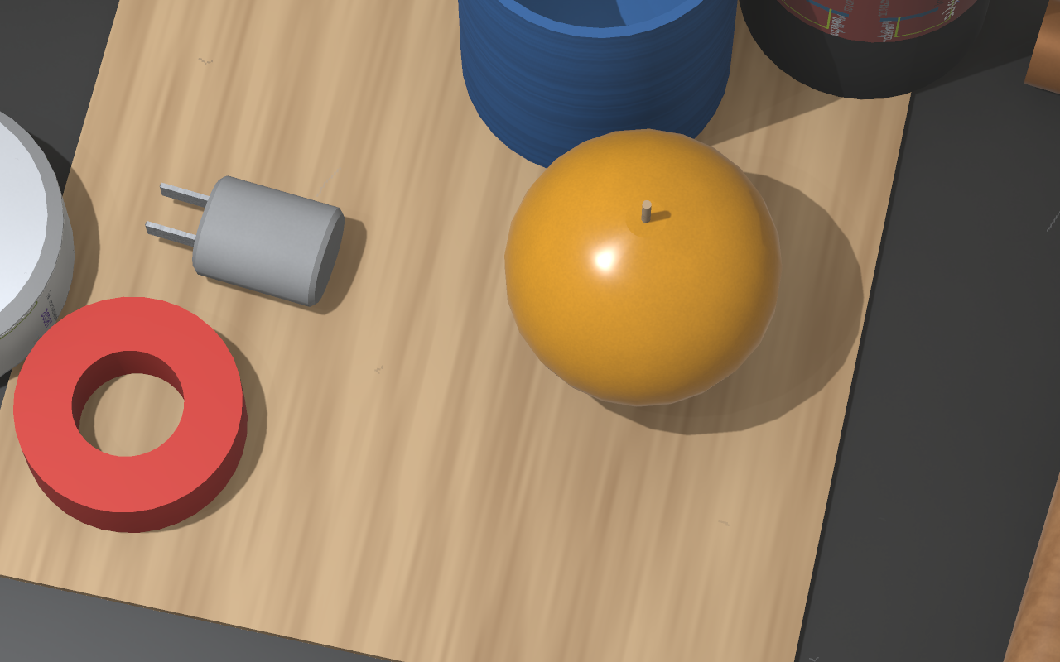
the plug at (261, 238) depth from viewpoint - 106.1 cm.
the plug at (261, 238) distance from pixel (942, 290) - 20.0 cm.
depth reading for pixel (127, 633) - 104.8 cm.
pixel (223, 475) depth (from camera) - 105.2 cm.
